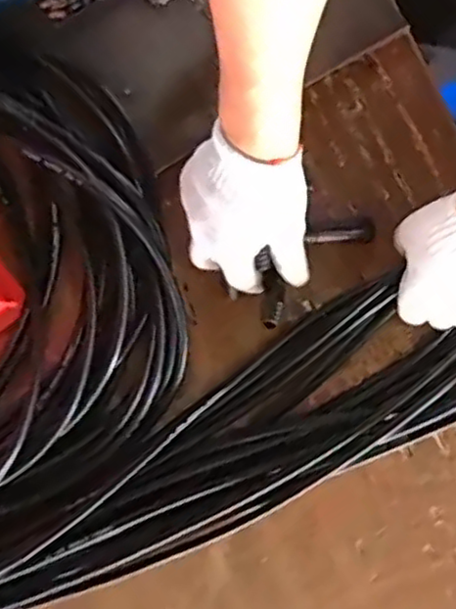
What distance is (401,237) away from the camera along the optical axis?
0.58m

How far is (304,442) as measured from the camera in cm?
59.7

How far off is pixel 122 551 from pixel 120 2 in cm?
48.7

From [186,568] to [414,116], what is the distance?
45.0cm

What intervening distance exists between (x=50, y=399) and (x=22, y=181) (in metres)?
0.19

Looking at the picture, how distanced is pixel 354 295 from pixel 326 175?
11.7 cm

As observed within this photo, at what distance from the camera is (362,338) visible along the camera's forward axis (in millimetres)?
602

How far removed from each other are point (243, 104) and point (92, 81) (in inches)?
9.08

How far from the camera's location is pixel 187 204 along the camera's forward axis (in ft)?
1.84

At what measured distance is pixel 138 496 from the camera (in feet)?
2.00

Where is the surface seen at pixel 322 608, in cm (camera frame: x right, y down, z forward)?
(8.3, 25.4, 60.9)

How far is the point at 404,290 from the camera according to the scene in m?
0.56

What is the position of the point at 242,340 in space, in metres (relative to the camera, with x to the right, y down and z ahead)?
(0.016, 0.029, 0.629)

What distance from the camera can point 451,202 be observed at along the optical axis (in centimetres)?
50.9

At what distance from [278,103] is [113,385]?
0.30 metres

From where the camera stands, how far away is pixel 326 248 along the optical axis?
0.62 meters

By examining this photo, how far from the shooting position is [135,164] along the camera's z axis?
2.086 ft

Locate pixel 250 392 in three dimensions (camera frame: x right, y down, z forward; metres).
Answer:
(0.023, 0.074, 0.617)
